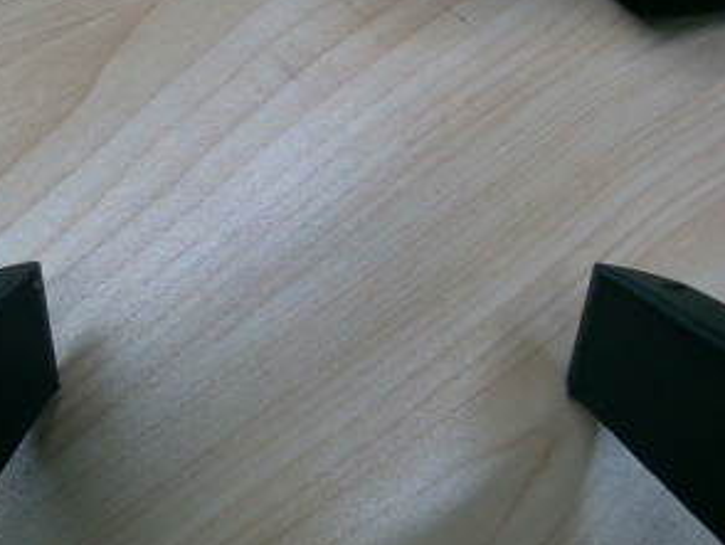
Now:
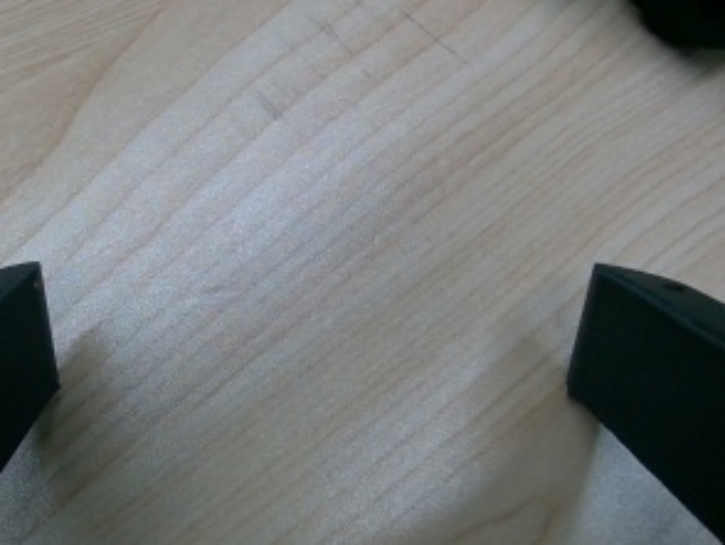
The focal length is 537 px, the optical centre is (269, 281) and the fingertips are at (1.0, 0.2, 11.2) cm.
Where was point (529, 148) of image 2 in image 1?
[536, 110]
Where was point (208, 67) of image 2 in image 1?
[227, 30]
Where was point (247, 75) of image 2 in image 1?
[265, 38]
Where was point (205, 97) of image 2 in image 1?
[224, 58]
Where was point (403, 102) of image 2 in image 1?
[414, 65]
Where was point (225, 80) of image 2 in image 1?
[243, 42]
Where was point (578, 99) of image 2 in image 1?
[583, 65]
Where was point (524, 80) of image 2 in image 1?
[531, 46]
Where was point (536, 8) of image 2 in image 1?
out of view
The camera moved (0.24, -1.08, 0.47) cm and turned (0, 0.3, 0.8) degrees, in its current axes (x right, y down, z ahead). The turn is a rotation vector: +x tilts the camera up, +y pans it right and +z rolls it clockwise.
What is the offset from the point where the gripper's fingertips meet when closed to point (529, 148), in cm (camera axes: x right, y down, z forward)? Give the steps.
Same point in image 1: (536, 110)
Lens distortion: small
Without the rotation = (536, 110) rotated by (0, -0.3, -0.8) degrees = (530, 107)
Parallax in y = 107 - 148 = -41 px
Pixels from centre = 107 - 281 = -174 px
Depth = (focal length * move down - pixels from centre * move ahead) / parallax = (537 * (-1.08) - (-174) * 0.47) / (-41) = (-579.96 - (-81.78)) / (-41) = -498.18 / (-41) = 12.2 cm
Right of the camera = (x - centre x) * depth / focal length = (529 - 269) * 12.2 / 537 = 5.9 cm
Down from the camera = (y - centre y) * depth / focal length = (148 - 281) * 12.2 / 537 = -3.0 cm
Offset = (right, down, depth) - fingertips = (5.9, -3.0, 12.2) - (1.0, 0.2, 11.2) = (4.9, -3.2, 1.0) cm
Is that point where the fingertips would close? no
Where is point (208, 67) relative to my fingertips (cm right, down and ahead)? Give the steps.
Same point in image 1: (227, 30)
Lens distortion: small
Without the rotation = (227, 30) rotated by (0, -0.3, -0.8) degrees = (221, 31)
Parallax in y = 31 - 67 = -36 px
Pixels from centre = 31 - 281 = -250 px
Depth = (focal length * move down - pixels from centre * move ahead) / parallax = (537 * (-1.08) - (-250) * 0.47) / (-36) = (-579.96 - (-117.5)) / (-36) = -462.46 / (-36) = 12.8 cm
Right of the camera = (x - centre x) * depth / focal length = (208 - 269) * 12.8 / 537 = -1.5 cm
Down from the camera = (y - centre y) * depth / focal length = (67 - 281) * 12.8 / 537 = -5.1 cm
Offset = (right, down, depth) - fingertips = (-1.5, -5.1, 12.8) - (1.0, 0.2, 11.2) = (-2.5, -5.3, 1.6) cm
Is that point where the fingertips would close? no
